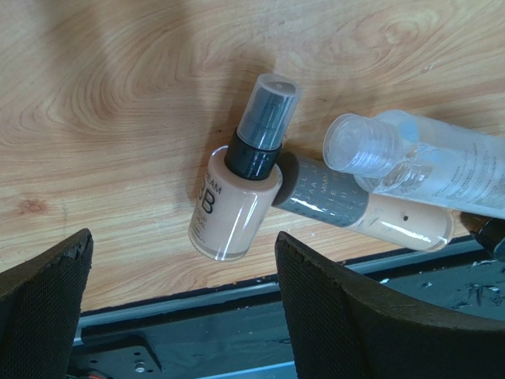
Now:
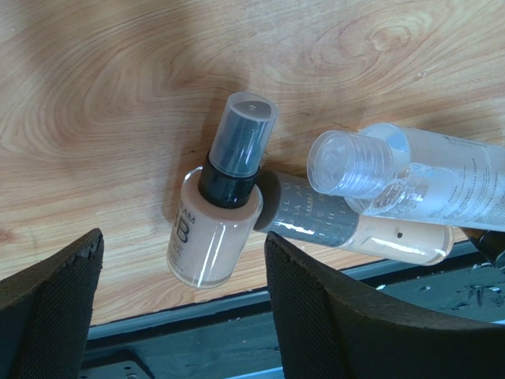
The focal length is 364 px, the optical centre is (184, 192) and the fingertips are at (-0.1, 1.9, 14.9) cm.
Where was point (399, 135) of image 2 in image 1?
[408, 122]
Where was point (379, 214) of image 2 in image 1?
[387, 191]
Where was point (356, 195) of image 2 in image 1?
[367, 173]
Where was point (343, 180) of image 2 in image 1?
[356, 158]
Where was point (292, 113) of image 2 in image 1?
[311, 99]
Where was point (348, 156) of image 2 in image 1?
[362, 137]
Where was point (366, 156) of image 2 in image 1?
[378, 137]
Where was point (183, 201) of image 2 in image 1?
[211, 174]
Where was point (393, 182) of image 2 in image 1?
[402, 160]
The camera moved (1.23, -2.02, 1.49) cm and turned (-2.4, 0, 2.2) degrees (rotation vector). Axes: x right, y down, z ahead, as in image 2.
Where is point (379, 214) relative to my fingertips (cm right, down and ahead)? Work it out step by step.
Match in image 1: (387, 191)
Lens distortion: small
With the camera's turn undone = (387, 191) rotated by (2.4, 0, -2.2) degrees = (387, 168)
Parallax in y = 168 - 214 = -46 px
Pixels from centre = 168 - 192 = -24 px
Depth = (focal length * move down - pixels from centre * move ahead) / parallax = (364 * (-2.02) - (-24) * 1.49) / (-46) = (-735.28 - (-35.76)) / (-46) = -699.52 / (-46) = 15.2 cm
Right of the camera = (x - centre x) * depth / focal length = (379 - 184) * 15.2 / 364 = 8.1 cm
Down from the camera = (y - centre y) * depth / focal length = (214 - 192) * 15.2 / 364 = 0.9 cm
Offset = (right, down, depth) - fingertips = (8.1, 0.9, 15.2) - (-0.1, 1.9, 14.9) = (8.2, -1.0, 0.3) cm
Between the fingers? no
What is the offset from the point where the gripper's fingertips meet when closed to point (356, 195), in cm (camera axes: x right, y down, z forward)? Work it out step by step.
Match in image 1: (367, 173)
Lens distortion: small
With the camera's turn undone = (367, 173) rotated by (2.4, 0, -2.2) degrees = (366, 151)
Parallax in y = 151 - 195 = -44 px
Pixels from centre = 151 - 192 = -41 px
Depth = (focal length * move down - pixels from centre * move ahead) / parallax = (364 * (-2.02) - (-41) * 1.49) / (-44) = (-735.28 - (-61.09)) / (-44) = -674.19 / (-44) = 15.3 cm
Right of the camera = (x - centre x) * depth / focal length = (356 - 184) * 15.3 / 364 = 7.2 cm
Down from the camera = (y - centre y) * depth / focal length = (195 - 192) * 15.3 / 364 = 0.1 cm
Offset = (right, down, depth) - fingertips = (7.2, 0.1, 15.3) - (-0.1, 1.9, 14.9) = (7.3, -1.8, 0.4) cm
Between the fingers? no
